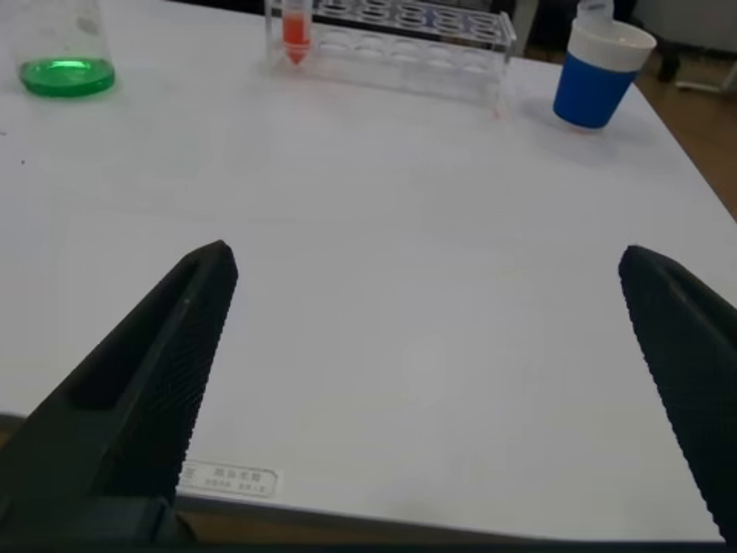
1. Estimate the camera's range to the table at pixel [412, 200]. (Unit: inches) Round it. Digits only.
15
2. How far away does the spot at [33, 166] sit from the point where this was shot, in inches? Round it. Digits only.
14
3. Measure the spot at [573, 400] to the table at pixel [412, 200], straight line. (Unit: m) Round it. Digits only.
0.19
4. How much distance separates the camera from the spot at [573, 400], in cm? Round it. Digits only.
26
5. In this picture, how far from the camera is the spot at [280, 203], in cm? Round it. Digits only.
36
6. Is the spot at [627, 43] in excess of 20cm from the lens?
yes
